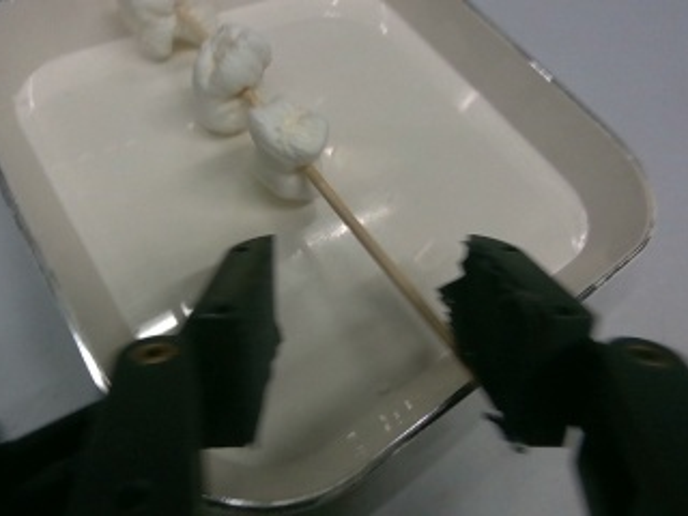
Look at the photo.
1. Need to know the nearer one: point (x=620, y=80) or the white tray at (x=613, y=183). Answer in a sentence.
The nearer one is the white tray at (x=613, y=183).
2. Is point (x=332, y=117) nearer the camera than point (x=325, y=409), or is it the reverse? Answer in a sentence.
Point (x=325, y=409) is nearer the lens.
3. Which is farther away in this picture, point (x=166, y=46) or point (x=24, y=278)? Answer in a sentence.
Point (x=166, y=46) is the more distant one.
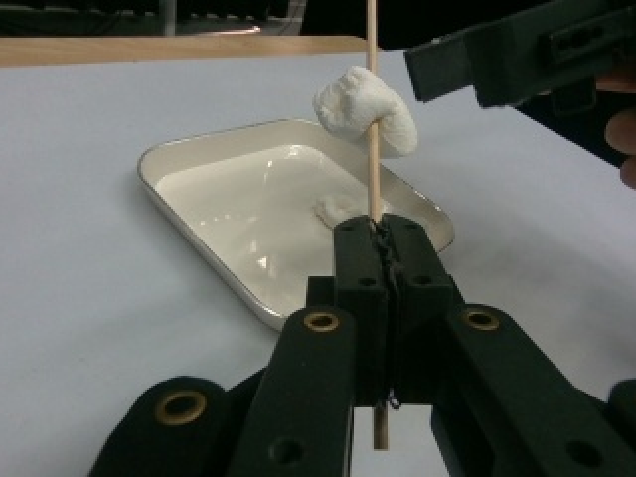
4. Need to know the nearer one: point (x=118, y=122) or the glossy white tray at (x=201, y=255). Answer in a sentence.
The nearer one is the glossy white tray at (x=201, y=255).
5. Is point (x=493, y=255) nearer the camera than point (x=94, y=231), or is it the reverse? Answer in a sentence.
Point (x=94, y=231) is nearer the lens.
6. Which is farther away in this picture, point (x=474, y=400) or point (x=112, y=189)? Answer in a sentence.
Point (x=112, y=189) is the more distant one.
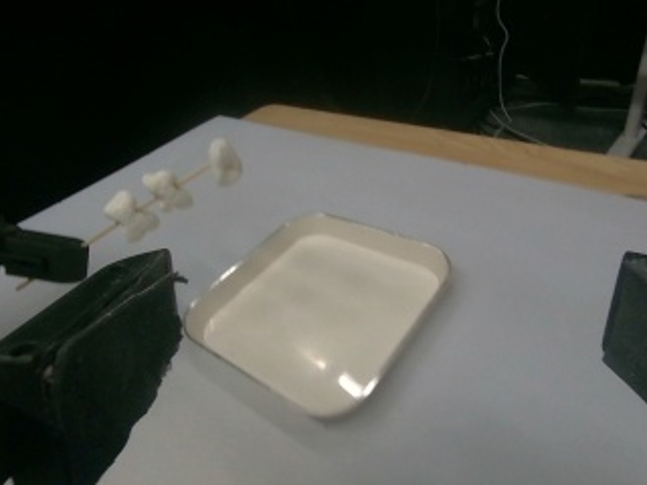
7. Need to know the nearer one: point (x=484, y=170) or the marshmallows at (x=164, y=188). Answer in a sentence.
The nearer one is the marshmallows at (x=164, y=188).
8. Is point (x=645, y=120) nearer the camera than the tray at (x=423, y=259), or is it the reverse? Answer in a sentence.
The tray at (x=423, y=259) is nearer the lens.
9. Which is farther away in this picture, point (x=629, y=423) or point (x=320, y=348)? Answer in a sentence.
Point (x=320, y=348) is the more distant one.
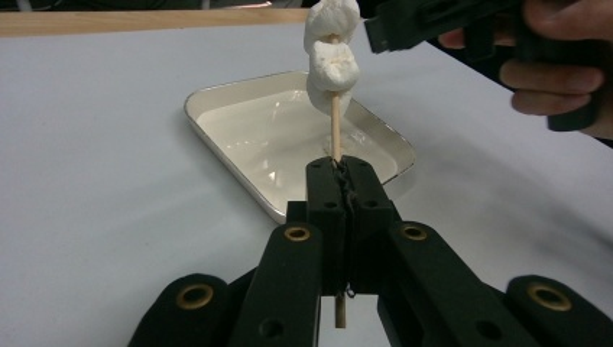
10. Need to know the nearer one: point (x=90, y=269) or the white tray at (x=217, y=101). Answer in a sentence.
The nearer one is point (x=90, y=269).
11. Is point (x=88, y=122) nearer the camera than point (x=104, y=233), or is it the reverse? Answer in a sentence.
Point (x=104, y=233) is nearer the lens.
12. Which is farther away in this picture, point (x=294, y=259) or point (x=528, y=166)? Answer in a sentence.
Point (x=528, y=166) is the more distant one.
